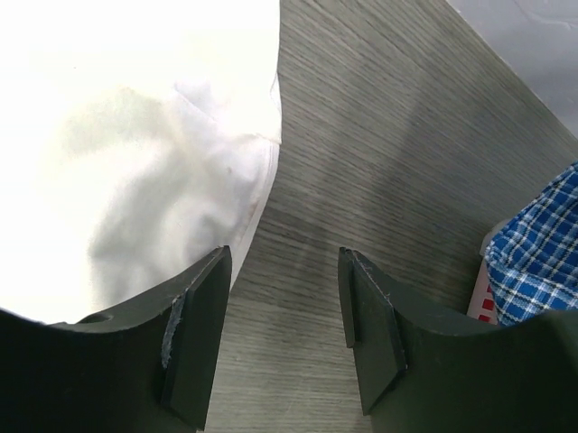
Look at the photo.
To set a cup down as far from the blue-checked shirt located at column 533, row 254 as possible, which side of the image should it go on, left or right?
left

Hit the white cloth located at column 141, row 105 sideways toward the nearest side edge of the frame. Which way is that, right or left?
left

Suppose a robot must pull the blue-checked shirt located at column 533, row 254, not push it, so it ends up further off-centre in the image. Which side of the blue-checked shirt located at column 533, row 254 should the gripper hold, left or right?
right

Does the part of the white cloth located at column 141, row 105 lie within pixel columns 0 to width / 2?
yes

